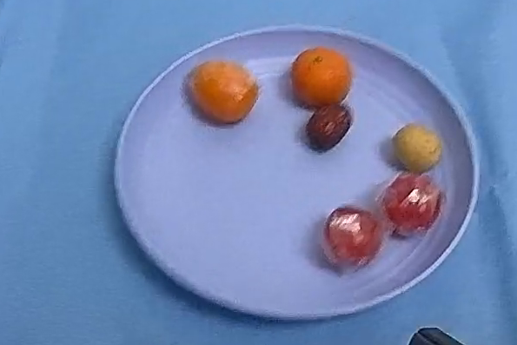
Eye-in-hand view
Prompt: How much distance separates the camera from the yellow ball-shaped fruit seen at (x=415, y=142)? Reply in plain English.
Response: Relative to the camera, the yellow ball-shaped fruit seen at (x=415, y=142) sits at a depth of 34.5 cm.

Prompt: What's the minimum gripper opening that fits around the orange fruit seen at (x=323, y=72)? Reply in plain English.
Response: The true width of the orange fruit seen at (x=323, y=72) is 3.7 cm.

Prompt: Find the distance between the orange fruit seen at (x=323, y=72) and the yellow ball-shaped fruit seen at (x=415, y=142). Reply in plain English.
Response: The actual distance between the orange fruit seen at (x=323, y=72) and the yellow ball-shaped fruit seen at (x=415, y=142) is close to 7.0 cm.

